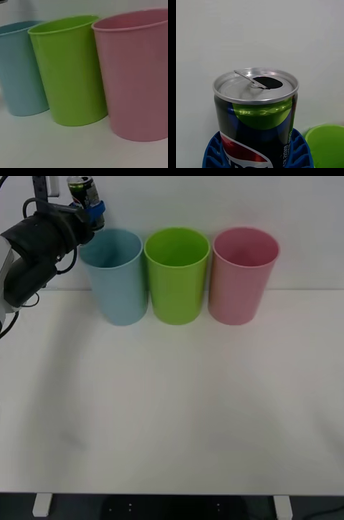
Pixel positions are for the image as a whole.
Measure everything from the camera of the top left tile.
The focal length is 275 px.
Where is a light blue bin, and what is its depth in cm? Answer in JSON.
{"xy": [18, 66], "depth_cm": 62.0}
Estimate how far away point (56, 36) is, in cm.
49.5
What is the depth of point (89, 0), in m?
0.59
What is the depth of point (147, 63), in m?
0.42
